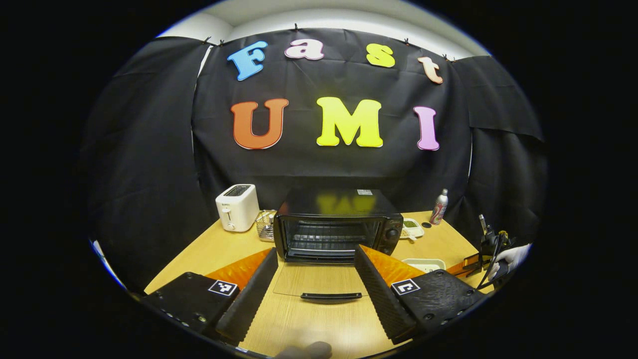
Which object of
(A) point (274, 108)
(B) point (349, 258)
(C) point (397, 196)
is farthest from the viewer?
(C) point (397, 196)

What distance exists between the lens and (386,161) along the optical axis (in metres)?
0.725

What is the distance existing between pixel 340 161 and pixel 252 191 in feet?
1.361

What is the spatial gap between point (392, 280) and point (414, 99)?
3.178 ft

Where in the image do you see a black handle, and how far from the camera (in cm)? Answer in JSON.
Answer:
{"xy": [331, 296], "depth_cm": 26.4}

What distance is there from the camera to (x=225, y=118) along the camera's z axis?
64.6 centimetres

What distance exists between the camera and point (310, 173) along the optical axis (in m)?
0.732

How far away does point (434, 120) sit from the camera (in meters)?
0.654

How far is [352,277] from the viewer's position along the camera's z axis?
1.139ft

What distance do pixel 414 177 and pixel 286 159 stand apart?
2.197 feet

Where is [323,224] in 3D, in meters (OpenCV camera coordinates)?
(0.021, 0.161, 0.535)

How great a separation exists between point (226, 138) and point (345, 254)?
2.502 ft

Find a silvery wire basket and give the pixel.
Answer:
(265, 224)

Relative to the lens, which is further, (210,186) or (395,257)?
(210,186)

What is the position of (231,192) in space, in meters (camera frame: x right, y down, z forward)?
(-0.336, 0.039, 0.556)

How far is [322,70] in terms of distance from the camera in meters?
0.609

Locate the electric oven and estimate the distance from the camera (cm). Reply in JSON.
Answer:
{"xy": [333, 227], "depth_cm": 51.7}

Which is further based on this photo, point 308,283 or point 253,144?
point 253,144

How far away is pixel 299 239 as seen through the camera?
45.7 cm

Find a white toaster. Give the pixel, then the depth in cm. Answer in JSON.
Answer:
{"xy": [237, 207], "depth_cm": 49.3}

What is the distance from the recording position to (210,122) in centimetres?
63.8

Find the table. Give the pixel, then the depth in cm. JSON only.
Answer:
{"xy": [214, 249], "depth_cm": 40.9}
